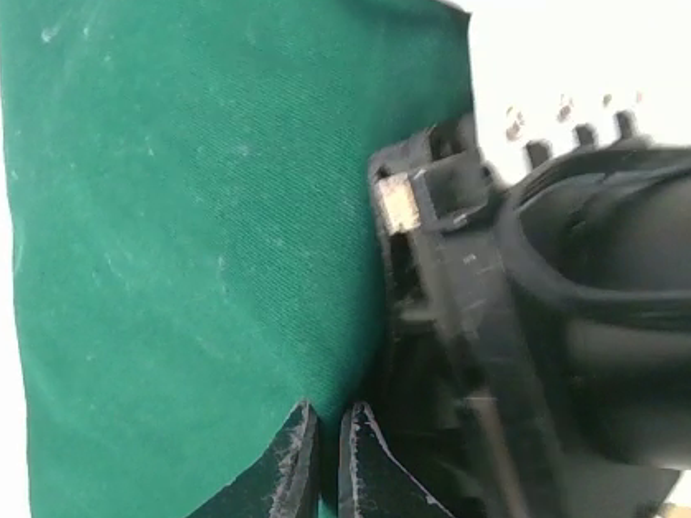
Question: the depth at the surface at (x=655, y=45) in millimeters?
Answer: 212

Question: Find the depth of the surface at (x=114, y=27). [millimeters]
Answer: 185

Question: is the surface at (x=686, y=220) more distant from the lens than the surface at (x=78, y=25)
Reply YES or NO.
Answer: NO

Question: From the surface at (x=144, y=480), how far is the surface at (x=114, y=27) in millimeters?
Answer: 136

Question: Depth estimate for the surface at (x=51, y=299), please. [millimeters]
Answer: 213

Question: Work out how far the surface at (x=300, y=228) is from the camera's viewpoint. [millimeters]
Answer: 152

